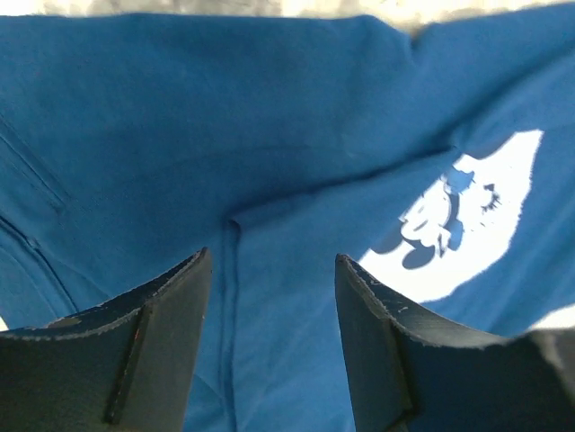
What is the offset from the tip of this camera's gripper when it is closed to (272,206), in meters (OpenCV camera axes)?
(-0.001, -0.024, 0.029)

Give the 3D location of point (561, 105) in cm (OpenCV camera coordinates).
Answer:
(19.4, -7.9, 24.5)

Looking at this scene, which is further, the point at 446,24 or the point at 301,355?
the point at 301,355

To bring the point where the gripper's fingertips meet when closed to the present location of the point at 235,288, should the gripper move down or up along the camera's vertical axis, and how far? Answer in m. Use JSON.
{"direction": "down", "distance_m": 0.020}

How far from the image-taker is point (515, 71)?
20.8cm

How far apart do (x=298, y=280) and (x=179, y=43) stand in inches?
5.41

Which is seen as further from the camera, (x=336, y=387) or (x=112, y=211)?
(x=336, y=387)

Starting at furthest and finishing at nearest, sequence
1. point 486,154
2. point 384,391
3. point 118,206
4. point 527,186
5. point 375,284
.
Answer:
point 527,186 → point 486,154 → point 118,206 → point 375,284 → point 384,391

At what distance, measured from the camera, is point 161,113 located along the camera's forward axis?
0.442ft

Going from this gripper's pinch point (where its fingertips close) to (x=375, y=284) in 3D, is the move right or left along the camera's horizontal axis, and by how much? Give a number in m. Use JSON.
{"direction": "right", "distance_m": 0.033}

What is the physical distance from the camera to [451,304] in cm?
30.3

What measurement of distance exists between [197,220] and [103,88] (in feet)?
0.216

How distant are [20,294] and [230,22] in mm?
141

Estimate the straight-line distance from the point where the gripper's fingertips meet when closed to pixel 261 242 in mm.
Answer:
37

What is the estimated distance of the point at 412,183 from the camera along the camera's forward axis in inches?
8.05

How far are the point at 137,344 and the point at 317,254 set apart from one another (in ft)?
0.455

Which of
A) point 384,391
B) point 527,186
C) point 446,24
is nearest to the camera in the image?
point 384,391

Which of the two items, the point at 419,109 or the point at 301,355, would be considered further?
the point at 301,355

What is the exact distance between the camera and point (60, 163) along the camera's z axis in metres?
0.128

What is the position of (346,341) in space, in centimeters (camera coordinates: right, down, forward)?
(2.1, 4.2, 12.0)

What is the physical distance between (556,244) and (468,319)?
12.1 centimetres

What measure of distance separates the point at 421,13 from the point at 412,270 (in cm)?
16.3

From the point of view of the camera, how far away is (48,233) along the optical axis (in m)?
0.138

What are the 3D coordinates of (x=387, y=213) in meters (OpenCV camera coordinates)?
(0.061, -0.003, 0.210)

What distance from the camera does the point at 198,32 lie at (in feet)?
0.429

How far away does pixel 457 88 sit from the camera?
0.631 ft

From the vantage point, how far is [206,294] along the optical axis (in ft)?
0.464
